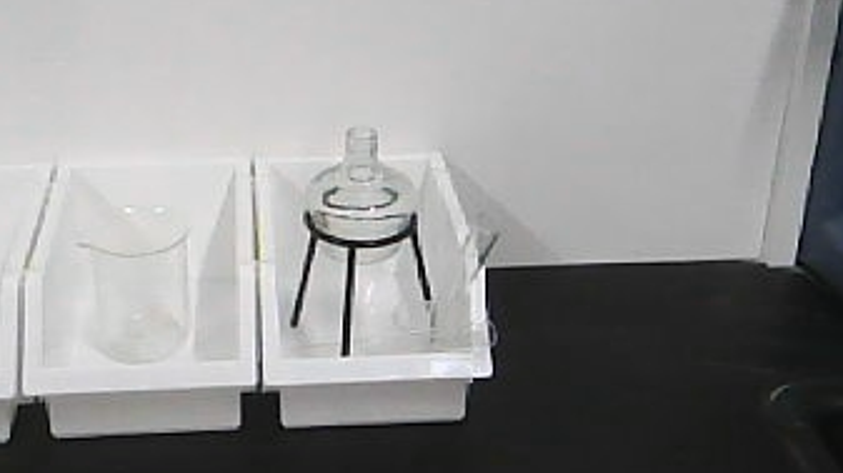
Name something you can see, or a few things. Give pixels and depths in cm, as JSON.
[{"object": "round glass flask", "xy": [356, 211], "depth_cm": 87.3}, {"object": "black wire tripod stand", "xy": [351, 246], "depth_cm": 86.6}, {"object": "small glass beaker right bin", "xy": [459, 286], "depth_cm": 84.1}]
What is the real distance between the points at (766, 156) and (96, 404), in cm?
59.4
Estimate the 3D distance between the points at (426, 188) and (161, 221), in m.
0.22
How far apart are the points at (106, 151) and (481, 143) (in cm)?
30.6
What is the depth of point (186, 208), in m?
1.00
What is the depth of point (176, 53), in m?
0.96
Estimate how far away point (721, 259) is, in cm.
107.9
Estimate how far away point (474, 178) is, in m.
1.03
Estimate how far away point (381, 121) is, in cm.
100.2
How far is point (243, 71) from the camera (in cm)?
97.5
